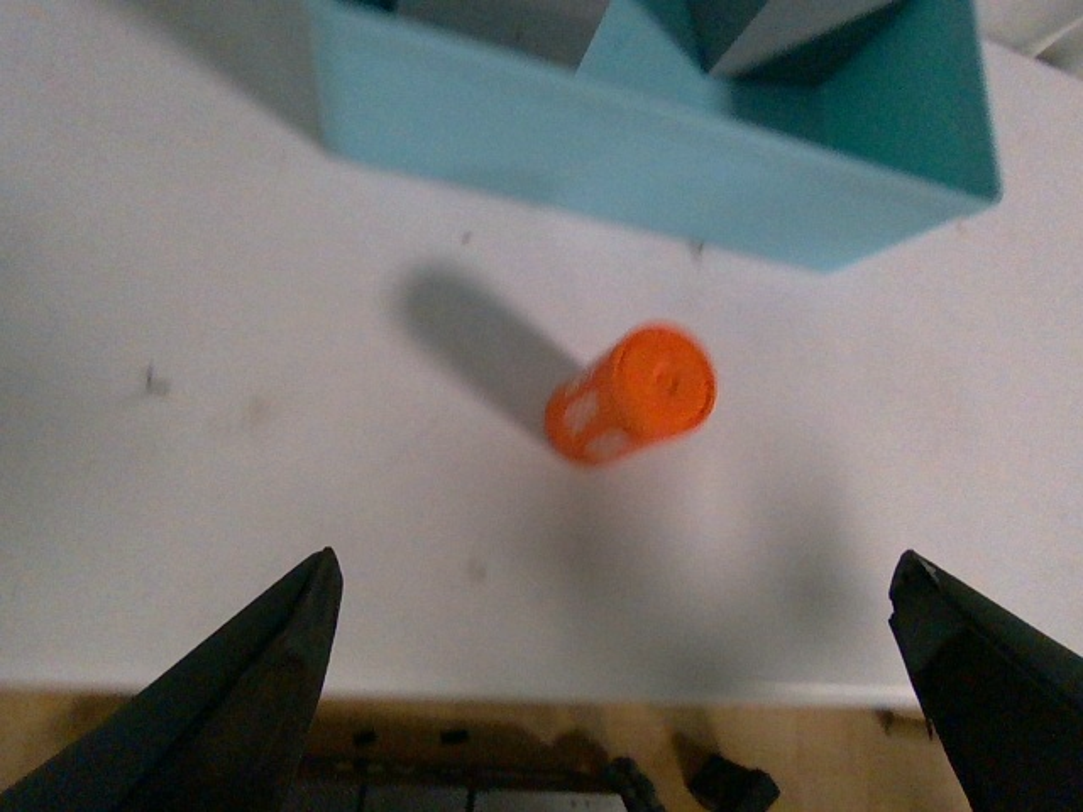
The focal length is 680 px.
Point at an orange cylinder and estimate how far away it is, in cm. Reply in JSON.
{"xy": [635, 395], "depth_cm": 24.9}
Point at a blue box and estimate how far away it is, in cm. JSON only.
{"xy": [643, 153], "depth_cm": 29.3}
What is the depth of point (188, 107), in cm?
30.7
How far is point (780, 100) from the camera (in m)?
0.418
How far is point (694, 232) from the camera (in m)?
0.365
